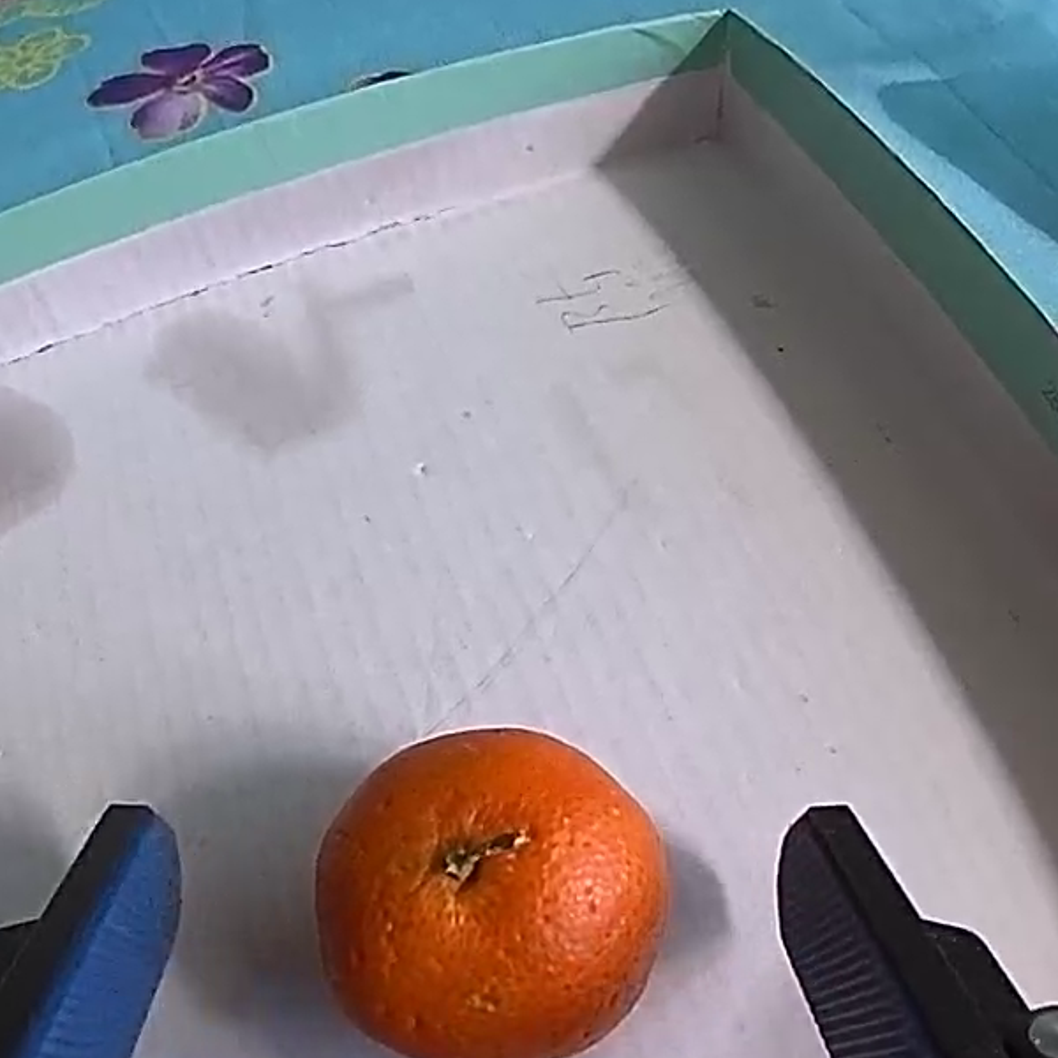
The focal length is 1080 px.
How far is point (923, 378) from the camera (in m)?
0.167
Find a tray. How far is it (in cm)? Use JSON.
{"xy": [510, 387], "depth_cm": 18.0}
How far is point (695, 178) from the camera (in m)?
0.204
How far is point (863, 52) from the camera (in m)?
0.228
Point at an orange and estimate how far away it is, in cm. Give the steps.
Position in the image: (491, 871)
Endpoints: (316, 901), (669, 901)
Size in pixels = 669 - 316 = 353 px
Real size ~ 3.7 cm
Depth = focal length * real size / size in pixels = 1080 * 3.7 / 353 = 11.3 cm
